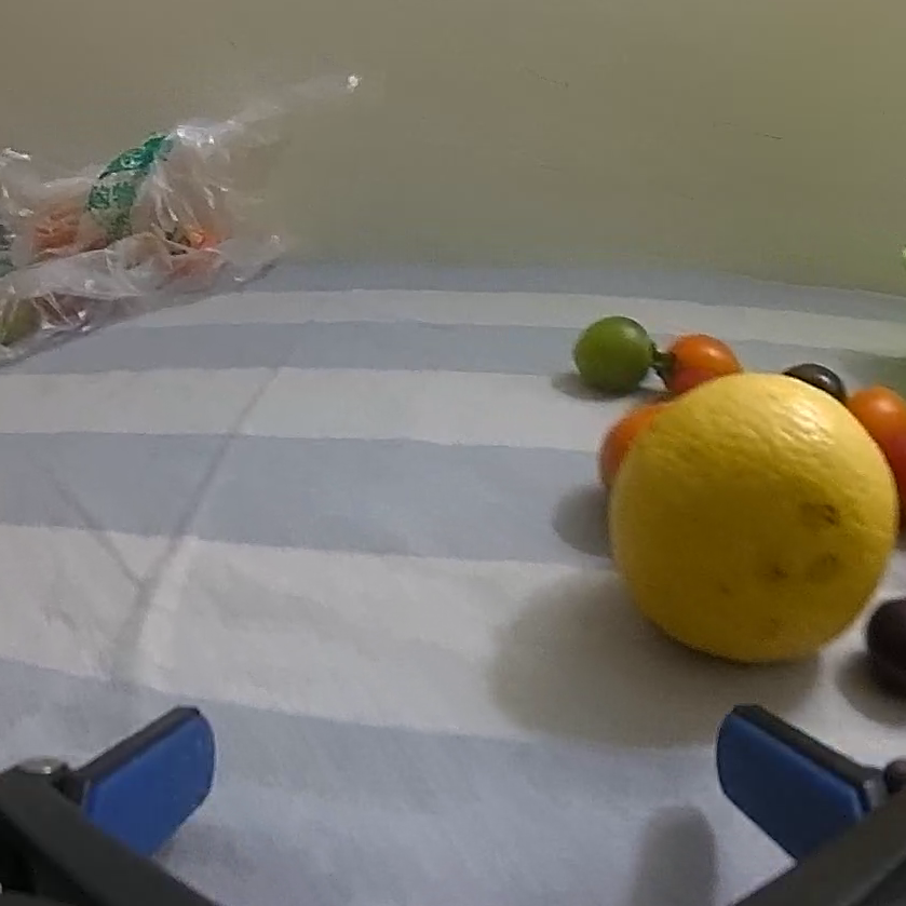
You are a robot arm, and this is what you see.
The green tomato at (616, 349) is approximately 0.028 meters in width.
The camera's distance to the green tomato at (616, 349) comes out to 0.294 meters.
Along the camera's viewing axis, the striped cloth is 0.249 meters out.
